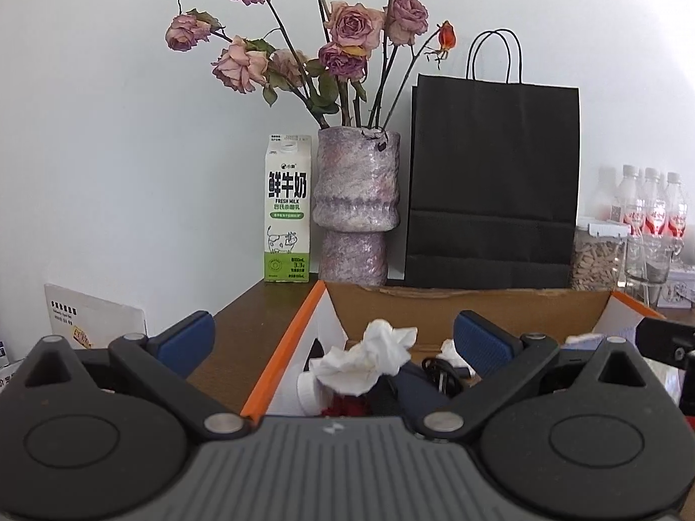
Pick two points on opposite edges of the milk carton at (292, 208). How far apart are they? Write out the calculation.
Physical size: about 7.2 cm
Opposite edges: (265, 208), (310, 208)
Size in pixels = 310 - 265 = 45 px
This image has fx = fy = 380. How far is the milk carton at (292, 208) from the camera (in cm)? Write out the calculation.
Distance = focal length * physical size / size in pixels = 380 * 7.2 / 45 = 60.8 cm
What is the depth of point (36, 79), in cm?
79.1
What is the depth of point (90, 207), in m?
0.791
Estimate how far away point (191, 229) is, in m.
0.735
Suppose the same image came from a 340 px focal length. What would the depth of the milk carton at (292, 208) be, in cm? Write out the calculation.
Distance = focal length * physical size / size in pixels = 340 * 7.2 / 45 = 54.4 cm
